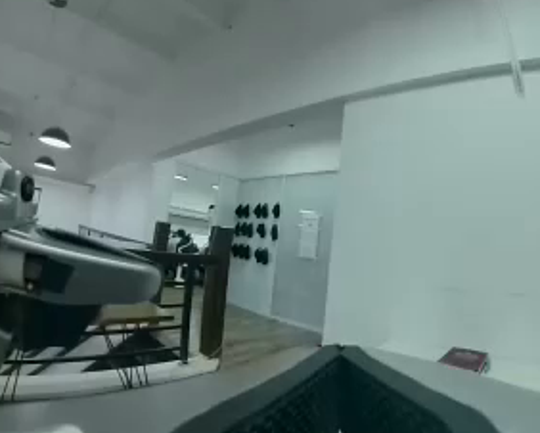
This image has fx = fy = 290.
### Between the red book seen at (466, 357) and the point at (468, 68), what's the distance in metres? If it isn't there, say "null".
1.30 metres

